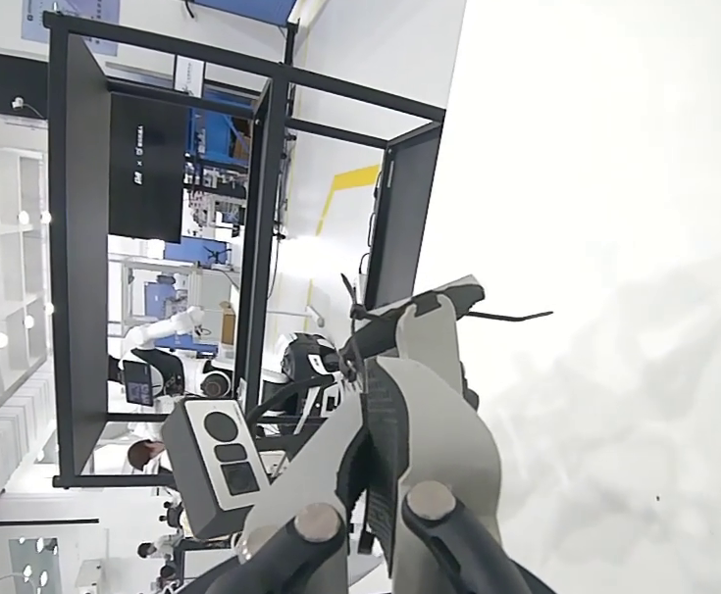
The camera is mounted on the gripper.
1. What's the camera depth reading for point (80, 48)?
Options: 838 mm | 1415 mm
838 mm
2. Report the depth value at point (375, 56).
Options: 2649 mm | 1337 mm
2649 mm
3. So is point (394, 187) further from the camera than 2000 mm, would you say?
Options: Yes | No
No
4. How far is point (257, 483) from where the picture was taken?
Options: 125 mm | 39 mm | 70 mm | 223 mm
223 mm
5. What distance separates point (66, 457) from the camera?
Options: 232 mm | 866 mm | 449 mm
866 mm
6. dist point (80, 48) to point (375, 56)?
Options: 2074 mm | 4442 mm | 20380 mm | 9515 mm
2074 mm
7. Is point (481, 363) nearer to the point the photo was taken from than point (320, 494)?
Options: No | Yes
No
